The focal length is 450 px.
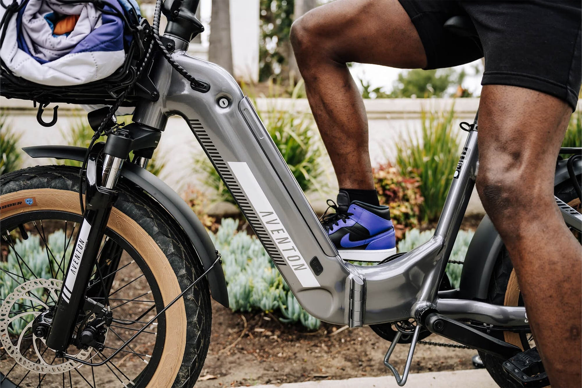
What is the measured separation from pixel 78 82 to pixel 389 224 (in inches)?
39.7

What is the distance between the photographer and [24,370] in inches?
80.4

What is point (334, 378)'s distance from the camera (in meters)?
2.00

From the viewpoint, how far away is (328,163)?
12.6ft

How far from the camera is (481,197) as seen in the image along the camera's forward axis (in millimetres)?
1186

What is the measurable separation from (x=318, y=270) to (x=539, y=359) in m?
0.73

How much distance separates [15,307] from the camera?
2201 mm

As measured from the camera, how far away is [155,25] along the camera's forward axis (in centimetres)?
118

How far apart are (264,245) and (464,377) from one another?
1.10 meters

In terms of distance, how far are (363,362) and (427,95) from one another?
299 centimetres

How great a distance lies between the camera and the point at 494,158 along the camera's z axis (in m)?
1.13

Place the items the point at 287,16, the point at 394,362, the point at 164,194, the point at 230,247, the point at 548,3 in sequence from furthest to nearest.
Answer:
the point at 287,16, the point at 230,247, the point at 394,362, the point at 164,194, the point at 548,3

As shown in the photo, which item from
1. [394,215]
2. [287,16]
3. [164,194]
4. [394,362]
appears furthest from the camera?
[287,16]

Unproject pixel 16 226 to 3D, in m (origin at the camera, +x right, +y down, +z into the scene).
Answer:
(-0.85, 0.10, 1.39)

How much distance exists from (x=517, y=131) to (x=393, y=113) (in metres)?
3.19

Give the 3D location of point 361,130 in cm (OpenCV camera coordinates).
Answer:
(24, -21, 150)

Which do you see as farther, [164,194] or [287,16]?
[287,16]

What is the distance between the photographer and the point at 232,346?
2271mm

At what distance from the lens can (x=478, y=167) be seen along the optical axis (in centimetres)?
120

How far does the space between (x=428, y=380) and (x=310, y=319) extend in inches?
25.0

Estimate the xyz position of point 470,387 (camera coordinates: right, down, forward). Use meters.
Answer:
(0.71, 0.77, 1.78)

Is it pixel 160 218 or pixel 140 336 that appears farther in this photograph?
pixel 140 336

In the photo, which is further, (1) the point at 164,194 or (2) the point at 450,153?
(2) the point at 450,153
